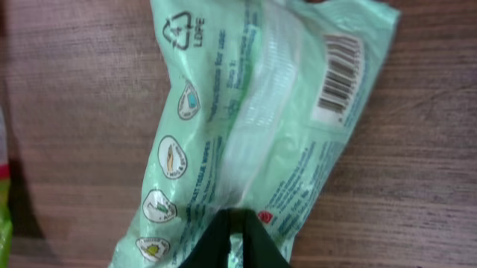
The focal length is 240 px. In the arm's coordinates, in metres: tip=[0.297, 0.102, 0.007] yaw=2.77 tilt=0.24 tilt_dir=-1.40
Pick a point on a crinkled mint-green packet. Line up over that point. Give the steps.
Crinkled mint-green packet: at (273, 62)
Where the gripper would land: (235, 221)
Error right in the picture ≈ 0.012 m
Error up in the picture ≈ 0.060 m
Picture right, in the arm's axes = (cos(yaw), sin(yaw)) = (cos(2.77), sin(2.77)) = (-0.932, 0.363)
Picture up, in the arm's axes = (-sin(yaw), cos(yaw)) = (-0.363, -0.932)
Move = error right × picture right + error up × picture up = 0.012 × (-0.932, 0.363) + 0.060 × (-0.363, -0.932) = (-0.033, -0.052) m
Goal = tip + move = (0.297, 0.102) + (-0.033, -0.052) = (0.264, 0.050) m
Length of the move = √((-0.033)² + (-0.052)²) = 0.062 m
Lined up already (within 0.02 m)? 0.062 ≥ 0.02, so no
